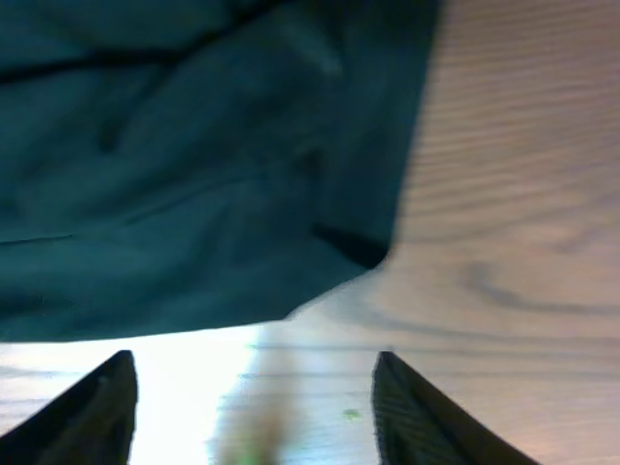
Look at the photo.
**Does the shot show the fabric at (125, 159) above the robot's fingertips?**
Yes.

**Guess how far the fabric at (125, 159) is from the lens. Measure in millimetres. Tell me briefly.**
209mm.

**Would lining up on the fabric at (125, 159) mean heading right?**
No

